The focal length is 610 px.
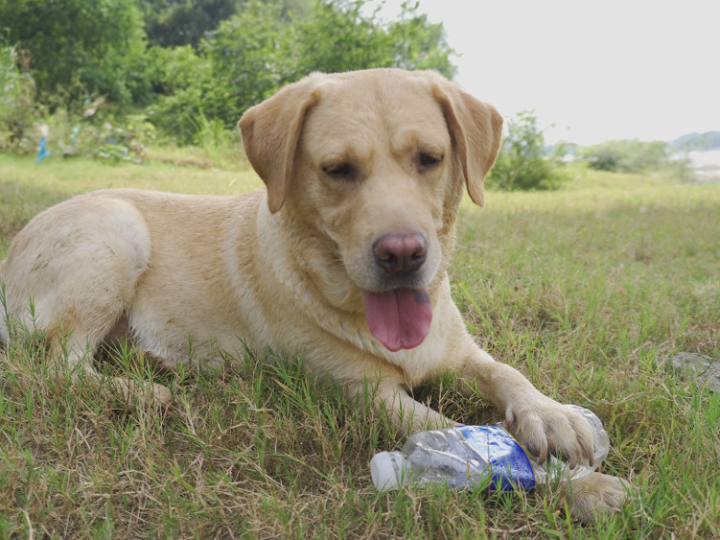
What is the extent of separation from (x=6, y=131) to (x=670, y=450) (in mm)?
11699

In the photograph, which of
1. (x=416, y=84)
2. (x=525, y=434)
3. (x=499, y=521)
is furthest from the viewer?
(x=416, y=84)

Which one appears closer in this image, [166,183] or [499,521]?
[499,521]

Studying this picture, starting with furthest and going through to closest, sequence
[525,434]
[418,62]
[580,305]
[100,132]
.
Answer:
[418,62] > [100,132] > [580,305] > [525,434]

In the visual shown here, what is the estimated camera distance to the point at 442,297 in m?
2.65

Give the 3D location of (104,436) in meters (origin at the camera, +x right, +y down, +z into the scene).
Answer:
(-0.87, 0.57, 2.04)

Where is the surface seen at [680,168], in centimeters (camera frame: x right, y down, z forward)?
(808, -257, 1560)

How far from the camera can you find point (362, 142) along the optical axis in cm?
220

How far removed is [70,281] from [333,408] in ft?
4.73

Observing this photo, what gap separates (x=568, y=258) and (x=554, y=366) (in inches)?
84.4

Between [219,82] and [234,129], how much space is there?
223cm

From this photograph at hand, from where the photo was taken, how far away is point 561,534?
1.61m

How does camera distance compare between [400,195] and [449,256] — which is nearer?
[400,195]

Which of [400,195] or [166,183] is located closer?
[400,195]

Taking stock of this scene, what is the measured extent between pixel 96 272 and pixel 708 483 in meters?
2.55

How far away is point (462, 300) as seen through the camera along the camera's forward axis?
133 inches

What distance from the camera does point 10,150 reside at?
10361 millimetres

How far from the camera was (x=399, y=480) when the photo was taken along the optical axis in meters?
1.76

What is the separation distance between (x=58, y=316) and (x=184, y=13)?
28210 mm

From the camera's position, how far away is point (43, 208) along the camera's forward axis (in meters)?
5.27

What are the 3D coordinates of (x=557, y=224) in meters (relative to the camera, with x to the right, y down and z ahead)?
(1.99, -0.46, 6.20)

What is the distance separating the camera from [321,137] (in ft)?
7.50

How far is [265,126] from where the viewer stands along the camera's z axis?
2.42 metres
